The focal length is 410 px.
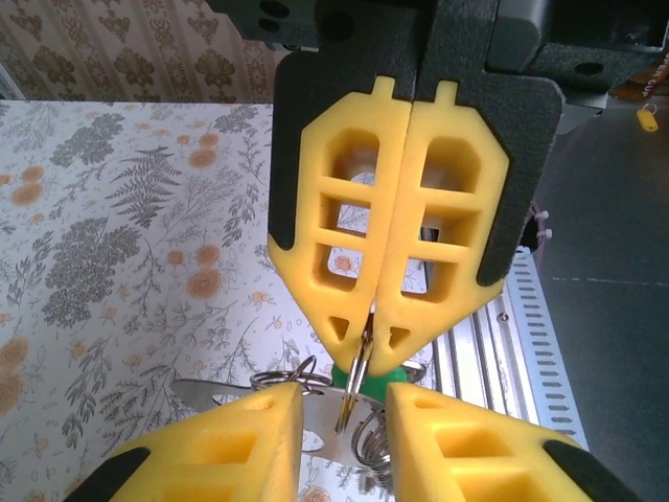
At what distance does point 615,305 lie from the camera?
450 millimetres

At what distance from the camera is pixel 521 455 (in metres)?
0.062

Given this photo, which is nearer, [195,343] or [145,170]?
[195,343]

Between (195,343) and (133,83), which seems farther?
(133,83)

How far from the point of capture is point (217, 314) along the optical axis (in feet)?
1.464

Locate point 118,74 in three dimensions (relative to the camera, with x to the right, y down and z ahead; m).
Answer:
(-0.387, -0.312, 0.711)

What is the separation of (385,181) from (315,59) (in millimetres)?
26

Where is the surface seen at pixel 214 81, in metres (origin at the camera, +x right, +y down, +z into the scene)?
(-0.217, -0.300, 0.713)

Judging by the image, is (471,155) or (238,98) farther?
(238,98)

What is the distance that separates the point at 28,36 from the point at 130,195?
0.372 m

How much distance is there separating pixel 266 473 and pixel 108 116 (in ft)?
2.420

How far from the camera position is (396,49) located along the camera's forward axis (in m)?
0.074

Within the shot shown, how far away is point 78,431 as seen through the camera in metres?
0.376

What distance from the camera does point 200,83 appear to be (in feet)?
2.350

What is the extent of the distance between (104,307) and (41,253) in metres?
0.127

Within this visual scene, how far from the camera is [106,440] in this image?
37.1 cm

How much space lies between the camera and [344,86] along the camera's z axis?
0.251 feet
